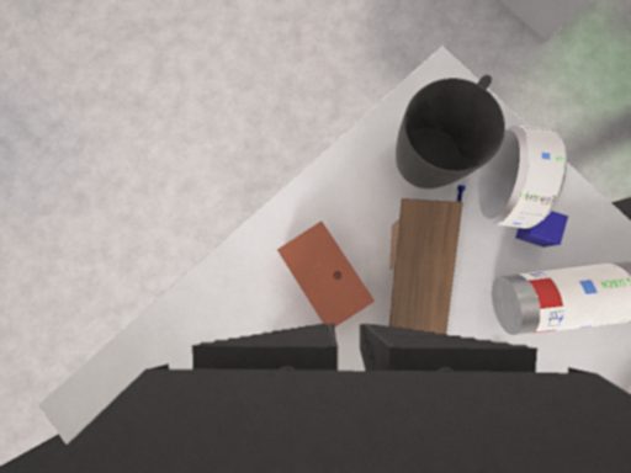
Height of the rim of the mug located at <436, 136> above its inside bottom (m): 0.074
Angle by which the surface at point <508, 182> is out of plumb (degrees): 0
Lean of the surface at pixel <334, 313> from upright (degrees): 90
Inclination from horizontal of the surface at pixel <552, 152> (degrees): 11
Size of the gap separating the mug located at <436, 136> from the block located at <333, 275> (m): 0.089
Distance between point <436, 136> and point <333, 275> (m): 0.176
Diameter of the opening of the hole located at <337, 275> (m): 0.008
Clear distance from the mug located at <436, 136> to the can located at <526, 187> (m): 0.011
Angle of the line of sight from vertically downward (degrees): 8
